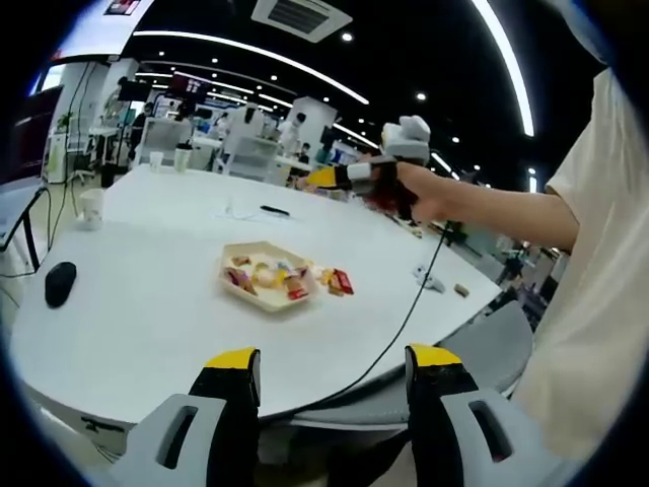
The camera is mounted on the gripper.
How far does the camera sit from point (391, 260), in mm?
Close to 852 mm.

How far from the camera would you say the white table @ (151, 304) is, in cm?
Close to 24.2 cm.

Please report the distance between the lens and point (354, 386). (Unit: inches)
10.9 in, roughly.

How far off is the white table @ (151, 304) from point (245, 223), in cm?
About 42.4 cm.

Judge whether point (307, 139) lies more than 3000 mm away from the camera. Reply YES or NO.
YES

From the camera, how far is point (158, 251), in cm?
I'd estimate 34.9 cm.

